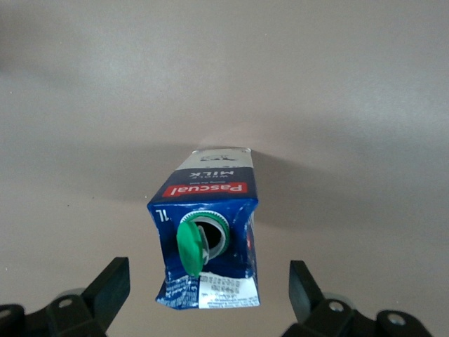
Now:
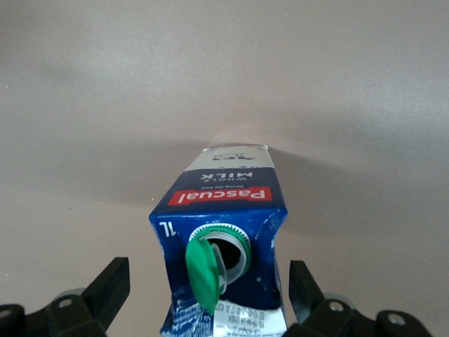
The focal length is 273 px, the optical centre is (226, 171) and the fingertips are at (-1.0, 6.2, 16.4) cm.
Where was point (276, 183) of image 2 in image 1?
[253, 179]
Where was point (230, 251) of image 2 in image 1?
[213, 233]
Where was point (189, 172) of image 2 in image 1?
[179, 170]
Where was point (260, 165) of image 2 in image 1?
[241, 165]
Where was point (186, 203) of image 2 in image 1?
[177, 195]
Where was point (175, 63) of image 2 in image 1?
[167, 74]
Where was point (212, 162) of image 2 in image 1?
[200, 162]
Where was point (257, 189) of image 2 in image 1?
[235, 184]
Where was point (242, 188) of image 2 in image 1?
[224, 183]
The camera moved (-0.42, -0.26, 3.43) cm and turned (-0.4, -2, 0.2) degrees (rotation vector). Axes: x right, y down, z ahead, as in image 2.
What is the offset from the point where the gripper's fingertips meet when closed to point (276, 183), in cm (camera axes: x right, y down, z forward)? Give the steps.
Same point in image 1: (253, 179)
Lens distortion: small, but the shift is too small to rely on once the turn is undone
Depth by eye ≈ 16.9 cm
Right of the camera = (x - centre x) * depth / focal length = (276 - 226) * 16.9 / 273 = 3.1 cm
Down from the camera = (y - centre y) * depth / focal length = (183 - 171) * 16.9 / 273 = 0.7 cm
Offset = (right, down, depth) - fingertips = (3.1, 0.7, 16.9) - (-1.0, 6.2, 16.4) = (4.1, -5.5, 0.5) cm
Is that point where the fingertips would close? no
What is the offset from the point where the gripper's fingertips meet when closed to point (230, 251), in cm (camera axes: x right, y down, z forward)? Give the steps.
Same point in image 1: (213, 233)
Lens distortion: small
With the camera's turn undone = (213, 233) rotated by (0.4, 2, -0.2) degrees = (223, 231)
Shift in y = 231 - 251 = -20 px
Pixels from centre = 231 - 171 = 60 px
Depth = (focal length * move down - pixels from centre * move ahead) / shift = (273 * (-0.26) - 60 * 3.43) / (-20) = (-70.98 - 205.8) / (-20) = -276.78 / (-20) = 13.8 cm
Right of the camera = (x - centre x) * depth / focal length = (230 - 226) * 13.8 / 273 = 0.2 cm
Down from the camera = (y - centre y) * depth / focal length = (251 - 171) * 13.8 / 273 = 4.0 cm
Offset = (right, down, depth) - fingertips = (0.2, 4.0, 13.8) - (-1.0, 6.2, 16.4) = (1.2, -2.2, -2.6) cm
Is that point where the fingertips would close? no
